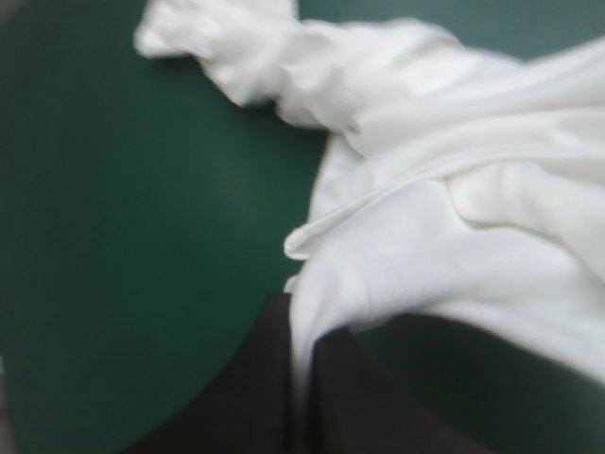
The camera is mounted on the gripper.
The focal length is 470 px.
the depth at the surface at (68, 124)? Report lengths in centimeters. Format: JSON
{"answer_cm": 43.2}
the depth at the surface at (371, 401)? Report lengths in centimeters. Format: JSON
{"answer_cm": 7.1}
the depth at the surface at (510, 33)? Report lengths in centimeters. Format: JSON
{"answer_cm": 27.2}
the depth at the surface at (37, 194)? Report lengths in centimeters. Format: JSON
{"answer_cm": 43.3}
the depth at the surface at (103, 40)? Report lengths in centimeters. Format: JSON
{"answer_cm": 43.1}
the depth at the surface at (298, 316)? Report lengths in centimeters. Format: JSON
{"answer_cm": 10.3}
